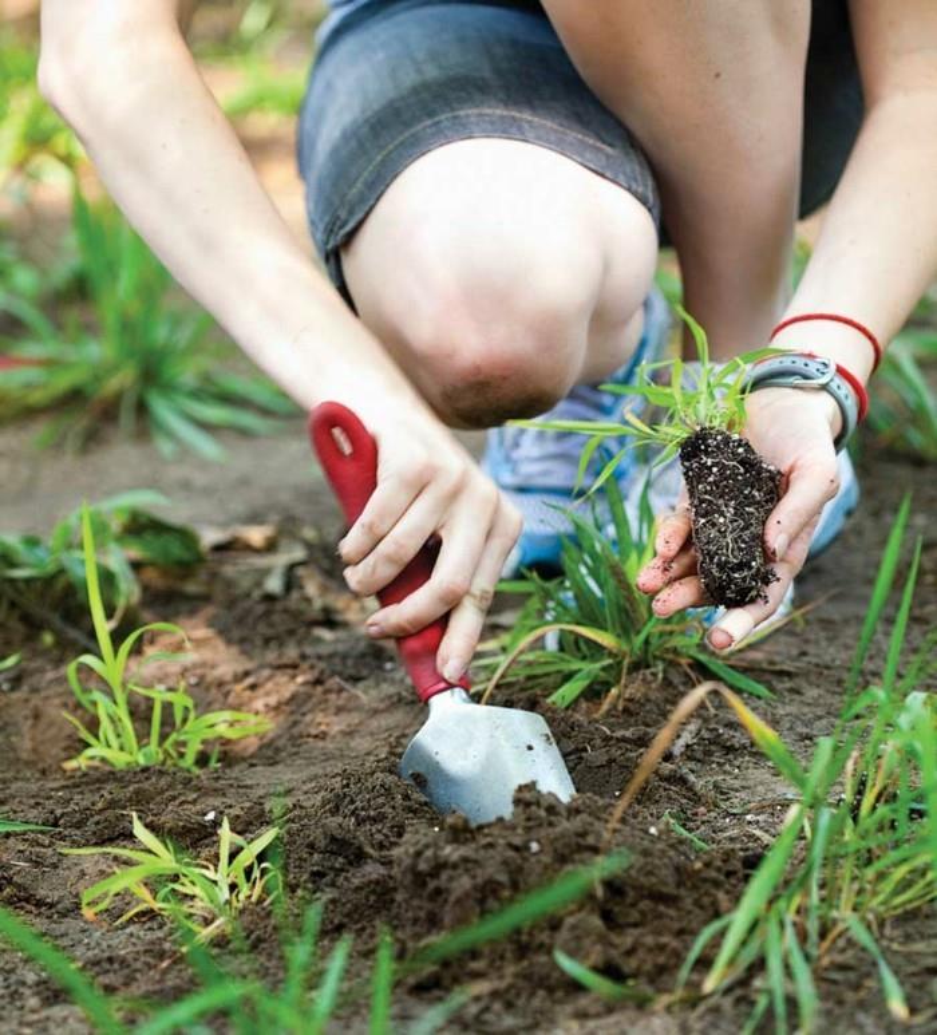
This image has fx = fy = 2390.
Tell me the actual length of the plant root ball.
The longest side of the plant root ball is approximately 10 cm.
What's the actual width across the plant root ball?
The real width of the plant root ball is roughly 4 cm.
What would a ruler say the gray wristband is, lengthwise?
At full length, the gray wristband measures close to 6 cm.
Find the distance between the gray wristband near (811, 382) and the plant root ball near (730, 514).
The distance from the gray wristband near (811, 382) to the plant root ball near (730, 514) is 11 cm.
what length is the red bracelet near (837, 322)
In real life, the red bracelet near (837, 322) is about 6 cm long.
